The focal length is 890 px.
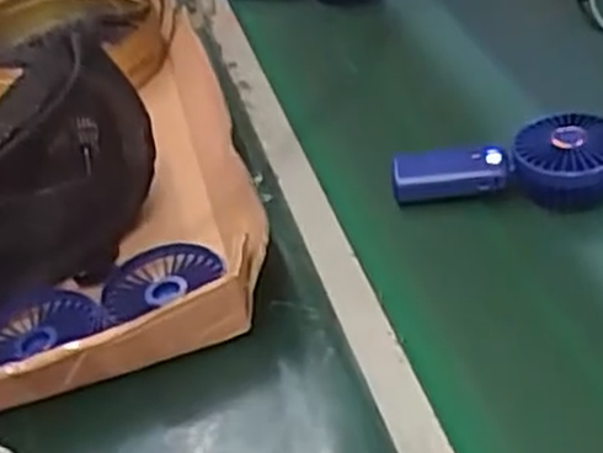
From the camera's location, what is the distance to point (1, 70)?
31.93 inches

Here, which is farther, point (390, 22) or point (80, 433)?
point (390, 22)

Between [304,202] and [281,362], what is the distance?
178 mm

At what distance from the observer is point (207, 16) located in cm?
95.2

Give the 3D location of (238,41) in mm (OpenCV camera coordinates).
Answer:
(-62, -185, 911)

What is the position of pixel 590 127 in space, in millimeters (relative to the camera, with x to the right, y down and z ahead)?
(227, -78, 686)

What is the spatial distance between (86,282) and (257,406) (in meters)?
0.168

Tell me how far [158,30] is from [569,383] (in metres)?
0.531

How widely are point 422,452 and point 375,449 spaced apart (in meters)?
0.027

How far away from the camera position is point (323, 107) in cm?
96.5

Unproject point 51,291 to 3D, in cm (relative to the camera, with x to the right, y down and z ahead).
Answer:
(-16.8, 4.4, 62.6)

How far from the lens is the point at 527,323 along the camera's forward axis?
60.9 centimetres

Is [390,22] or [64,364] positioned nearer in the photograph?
[64,364]

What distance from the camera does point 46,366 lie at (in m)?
0.538

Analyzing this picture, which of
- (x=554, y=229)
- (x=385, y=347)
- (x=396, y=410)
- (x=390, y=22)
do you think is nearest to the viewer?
(x=396, y=410)

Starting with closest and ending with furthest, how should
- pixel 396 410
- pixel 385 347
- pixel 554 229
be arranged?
pixel 396 410, pixel 385 347, pixel 554 229

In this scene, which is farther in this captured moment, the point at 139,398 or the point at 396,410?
the point at 139,398

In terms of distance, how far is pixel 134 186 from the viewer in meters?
0.714

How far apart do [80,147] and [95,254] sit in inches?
3.47

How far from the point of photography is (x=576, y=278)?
617 millimetres

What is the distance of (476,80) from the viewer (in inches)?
37.21

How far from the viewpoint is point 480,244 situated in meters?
0.662

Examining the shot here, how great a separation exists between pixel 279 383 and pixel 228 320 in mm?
52
